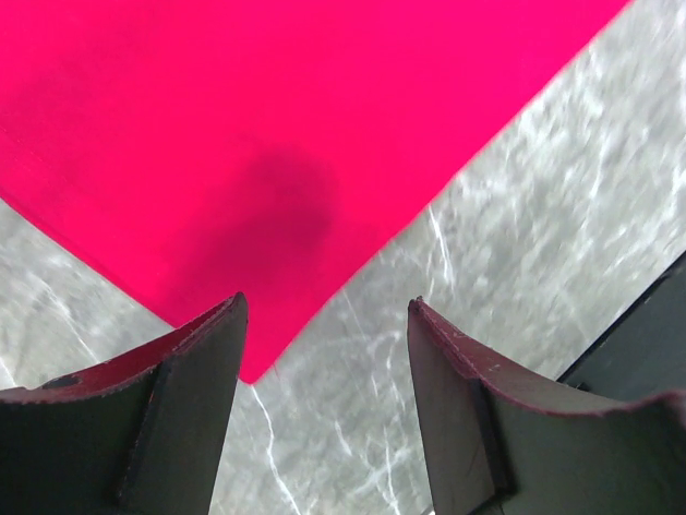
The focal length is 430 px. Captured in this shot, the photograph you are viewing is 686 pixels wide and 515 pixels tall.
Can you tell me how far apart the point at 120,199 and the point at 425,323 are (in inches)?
6.28

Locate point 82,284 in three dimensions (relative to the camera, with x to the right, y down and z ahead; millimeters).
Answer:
(-127, 13, 207)

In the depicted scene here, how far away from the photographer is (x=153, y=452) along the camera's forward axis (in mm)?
79

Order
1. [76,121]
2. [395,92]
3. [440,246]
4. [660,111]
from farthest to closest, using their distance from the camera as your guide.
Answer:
[660,111]
[440,246]
[395,92]
[76,121]

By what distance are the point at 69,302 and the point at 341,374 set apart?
150mm

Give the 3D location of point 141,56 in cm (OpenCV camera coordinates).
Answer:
(-9.2, -9.1, 19.2)

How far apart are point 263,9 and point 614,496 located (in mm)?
224

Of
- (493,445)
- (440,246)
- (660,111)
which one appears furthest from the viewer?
(660,111)

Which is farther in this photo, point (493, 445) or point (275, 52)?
point (275, 52)

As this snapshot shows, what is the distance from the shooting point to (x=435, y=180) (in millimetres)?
246

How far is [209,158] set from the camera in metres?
0.209

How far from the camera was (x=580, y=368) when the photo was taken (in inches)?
12.00

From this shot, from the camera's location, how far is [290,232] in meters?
0.228

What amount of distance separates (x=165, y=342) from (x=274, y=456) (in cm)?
18.3

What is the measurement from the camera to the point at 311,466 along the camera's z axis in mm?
263

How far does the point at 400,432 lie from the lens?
276mm

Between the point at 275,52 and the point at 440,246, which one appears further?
the point at 440,246

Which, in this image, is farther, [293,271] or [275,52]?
[293,271]

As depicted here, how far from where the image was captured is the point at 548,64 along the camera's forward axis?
25.0 centimetres

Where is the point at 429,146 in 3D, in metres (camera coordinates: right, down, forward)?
(0.048, -0.062, 0.240)

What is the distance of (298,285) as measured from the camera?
23.6 centimetres

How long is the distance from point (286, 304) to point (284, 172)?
2.82 inches

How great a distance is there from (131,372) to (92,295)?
0.153m
